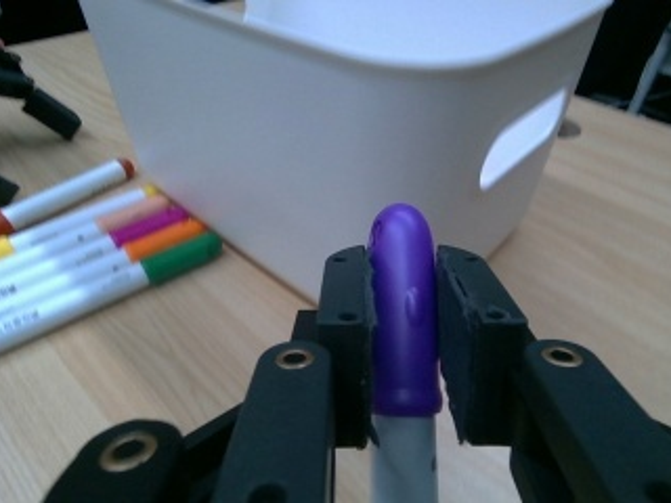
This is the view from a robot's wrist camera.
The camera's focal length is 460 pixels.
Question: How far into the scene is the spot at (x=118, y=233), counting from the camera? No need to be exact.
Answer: 0.28 metres

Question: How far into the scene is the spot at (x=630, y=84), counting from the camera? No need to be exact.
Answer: 1.94 metres

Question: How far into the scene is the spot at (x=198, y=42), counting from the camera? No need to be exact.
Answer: 0.18 metres

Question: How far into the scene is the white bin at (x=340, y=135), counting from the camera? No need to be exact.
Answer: 0.16 metres

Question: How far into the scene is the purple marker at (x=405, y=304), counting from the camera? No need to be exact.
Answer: 0.10 metres

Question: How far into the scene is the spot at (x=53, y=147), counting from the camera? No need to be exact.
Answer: 0.38 metres

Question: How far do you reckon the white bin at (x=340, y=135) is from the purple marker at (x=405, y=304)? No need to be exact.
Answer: 0.08 metres

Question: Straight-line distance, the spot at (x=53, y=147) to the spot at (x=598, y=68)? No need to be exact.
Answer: 2.24 metres

